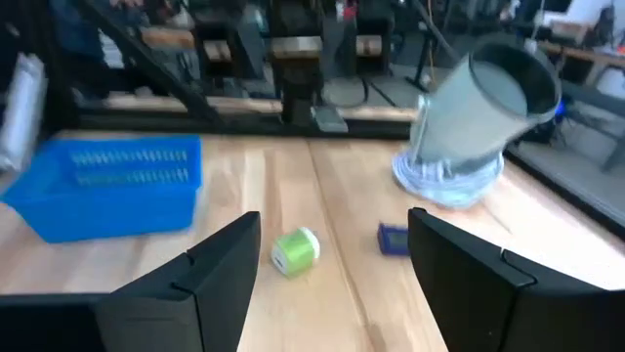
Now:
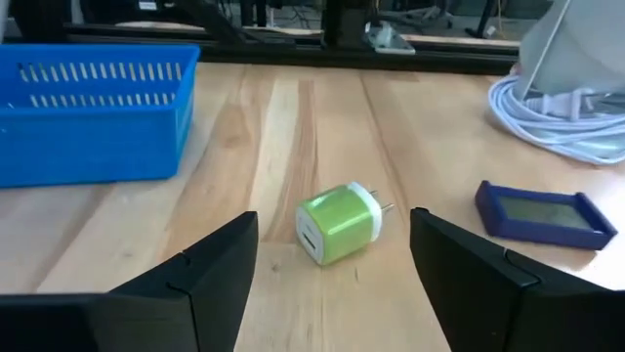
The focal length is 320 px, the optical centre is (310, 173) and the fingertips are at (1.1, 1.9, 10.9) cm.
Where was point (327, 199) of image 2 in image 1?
[288, 237]
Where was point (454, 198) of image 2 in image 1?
[366, 234]
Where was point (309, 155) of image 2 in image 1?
[275, 211]
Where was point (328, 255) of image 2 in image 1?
[291, 270]
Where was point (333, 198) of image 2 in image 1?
[292, 236]
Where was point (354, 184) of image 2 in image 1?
[303, 227]
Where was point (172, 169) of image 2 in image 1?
[188, 222]
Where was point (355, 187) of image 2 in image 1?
[304, 229]
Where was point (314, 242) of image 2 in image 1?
[282, 263]
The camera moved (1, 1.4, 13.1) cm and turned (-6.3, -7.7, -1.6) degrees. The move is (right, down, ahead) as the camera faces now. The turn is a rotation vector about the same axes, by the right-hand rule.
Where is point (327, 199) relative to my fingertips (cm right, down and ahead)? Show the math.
Same point in image 1: (288, 237)
Lens distortion: small
Without the rotation = (288, 237) rotated by (6.3, 7.7, 1.6) degrees = (330, 201)
Shift in x = 330 - 327 = 3 px, too small to triangulate
Estimated depth ~ 15.8 cm
Right of the camera = (x - centre x) * depth / focal length = (327 - 310) * 15.8 / 320 = 0.8 cm
Down from the camera = (y - centre y) * depth / focal length = (199 - 173) * 15.8 / 320 = 1.3 cm
From the fingertips = (right, down, depth) - fingertips = (0.8, 1.3, 15.8) - (1.1, 1.9, 10.9) = (-0.3, -0.6, 4.9) cm
If I closed now, would that point be between the fingertips? no
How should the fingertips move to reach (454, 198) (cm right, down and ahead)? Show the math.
Same point in image 1: (366, 234)
Lens distortion: small
Without the rotation = (366, 234) rotated by (6.3, 7.7, 1.6) degrees = (409, 202)
Shift in x = 409 - 454 = -45 px
Pixels from centre = 409 - 310 = 99 px
Depth = (focal length * move right - pixels from centre * move ahead) / shift = (320 * 1 - 99 * 13.1) / (-45) = (320 - 1296.9) / (-45) = -976.9 / (-45) = 21.7 cm
Right of the camera = (x - centre x) * depth / focal length = (454 - 310) * 21.7 / 320 = 9.8 cm
Down from the camera = (y - centre y) * depth / focal length = (198 - 173) * 21.7 / 320 = 1.7 cm
From the fingertips = (right, down, depth) - fingertips = (9.8, 1.7, 21.7) - (1.1, 1.9, 10.9) = (8.7, -0.2, 10.8) cm
If I closed now, would that point be between the fingertips? no
